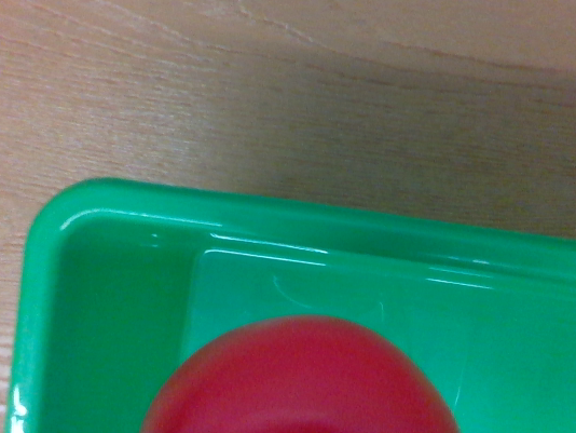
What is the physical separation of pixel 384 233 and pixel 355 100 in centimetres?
13.9

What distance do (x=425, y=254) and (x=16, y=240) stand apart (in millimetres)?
231

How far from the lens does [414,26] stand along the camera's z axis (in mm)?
324

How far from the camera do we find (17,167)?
34.3 centimetres

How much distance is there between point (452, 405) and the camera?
1.097 feet

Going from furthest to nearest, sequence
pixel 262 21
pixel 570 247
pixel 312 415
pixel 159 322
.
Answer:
pixel 262 21
pixel 159 322
pixel 570 247
pixel 312 415

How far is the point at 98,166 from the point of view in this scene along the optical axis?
34.0 cm

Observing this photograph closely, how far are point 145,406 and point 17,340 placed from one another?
105mm

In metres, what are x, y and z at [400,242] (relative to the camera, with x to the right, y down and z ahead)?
(0.035, 0.008, 0.205)

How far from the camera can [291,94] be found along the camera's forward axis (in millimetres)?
331

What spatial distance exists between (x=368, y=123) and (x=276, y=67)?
0.175 ft

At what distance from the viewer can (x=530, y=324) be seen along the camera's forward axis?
330mm

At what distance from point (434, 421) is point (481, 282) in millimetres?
206

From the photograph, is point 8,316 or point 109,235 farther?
point 8,316

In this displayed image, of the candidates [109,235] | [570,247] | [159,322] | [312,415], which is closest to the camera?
[312,415]

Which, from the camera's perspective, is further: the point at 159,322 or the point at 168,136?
the point at 168,136

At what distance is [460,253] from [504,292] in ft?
0.455

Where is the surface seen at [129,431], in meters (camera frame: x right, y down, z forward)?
(-0.069, 0.094, 0.291)

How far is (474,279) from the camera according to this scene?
328mm

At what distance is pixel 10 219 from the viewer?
0.345 meters

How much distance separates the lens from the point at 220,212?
0.206 m

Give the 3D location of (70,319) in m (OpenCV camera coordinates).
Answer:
(-0.073, 0.034, 0.224)

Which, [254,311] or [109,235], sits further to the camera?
[254,311]
